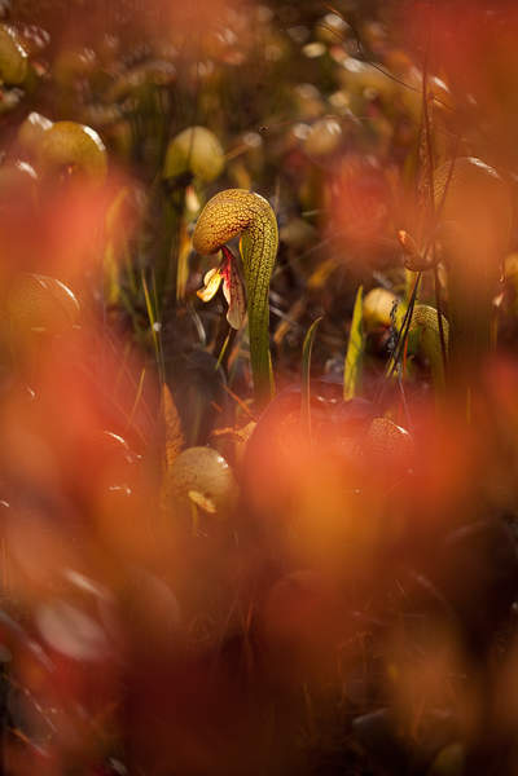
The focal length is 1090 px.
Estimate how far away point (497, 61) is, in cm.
127.9
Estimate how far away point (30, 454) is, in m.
1.088
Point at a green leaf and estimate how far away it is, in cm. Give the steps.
Location: (307, 374)
Endpoints: (308, 433), (316, 318)
Span in the image = √((316 - 308)² + (433 - 318)²) = 115 px
Physical span ≈ 11.8 cm
Depth = focal length × physical span / span in the image = 1090 × 11.8 / 115 = 111.8 cm
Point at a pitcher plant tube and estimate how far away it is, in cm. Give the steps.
Location: (255, 264)
Endpoints: (232, 189), (271, 393)
Span in the image = √((271 - 232)² + (393 - 189)²) = 208 px
Physical span ≈ 22.4 cm
Depth = focal length × physical span / span in the image = 1090 × 22.4 / 208 = 117.4 cm
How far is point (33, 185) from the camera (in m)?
1.335
